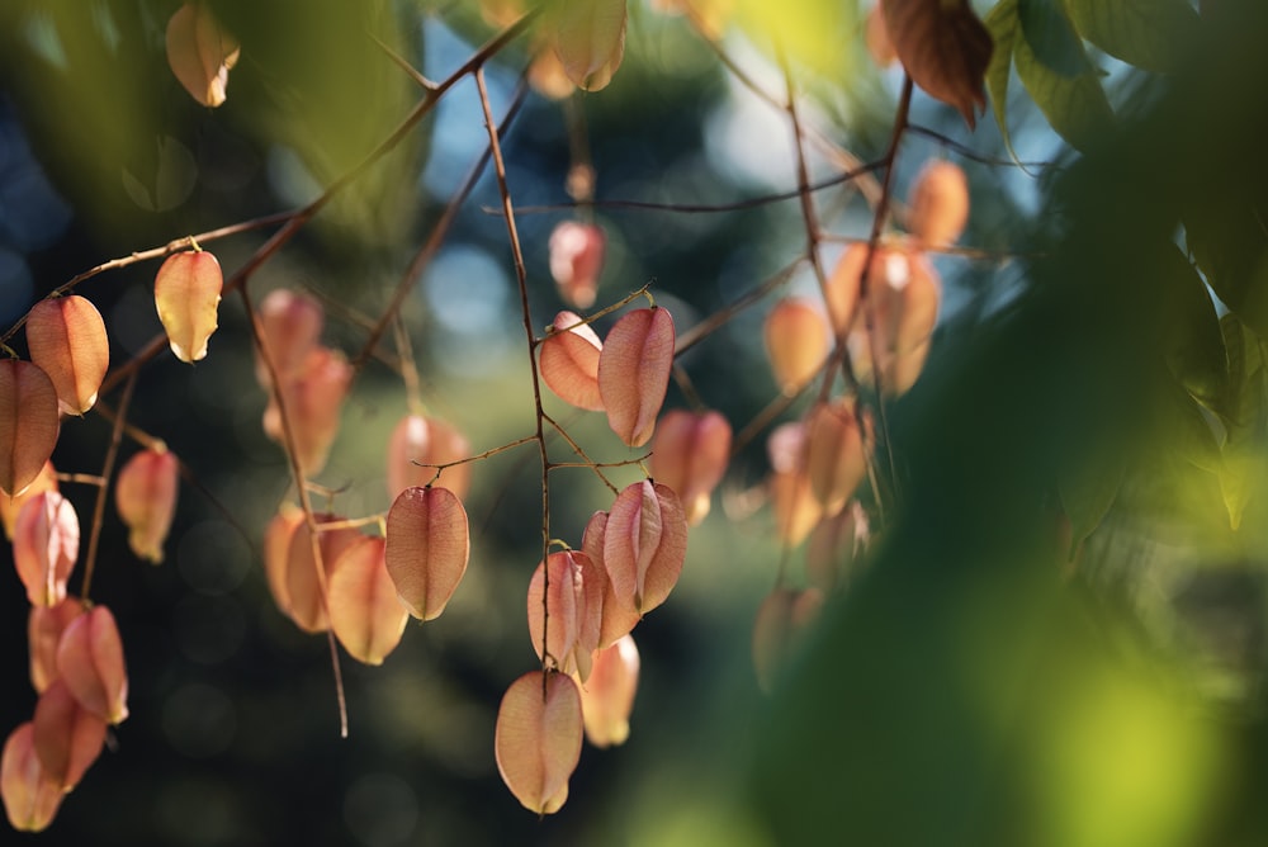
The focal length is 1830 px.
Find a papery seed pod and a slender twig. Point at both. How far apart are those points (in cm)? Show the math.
Papery seed pod: at (539, 738), depth: about 61.5 cm
Slender twig: at (531, 367), depth: about 63.0 cm
Difference across the image: about 12.6 cm
Depth difference = 63.0 - 61.5 = 1.5 cm
Distance = sqrt(difference across the image^2 + depth difference^2) = sqrt(12.6^2 + 1.5^2) = 12.7 cm
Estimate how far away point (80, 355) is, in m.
0.64
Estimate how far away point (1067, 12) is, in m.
0.56
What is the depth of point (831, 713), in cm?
31.9
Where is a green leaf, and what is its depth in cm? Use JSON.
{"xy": [1065, 98], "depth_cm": 56.0}
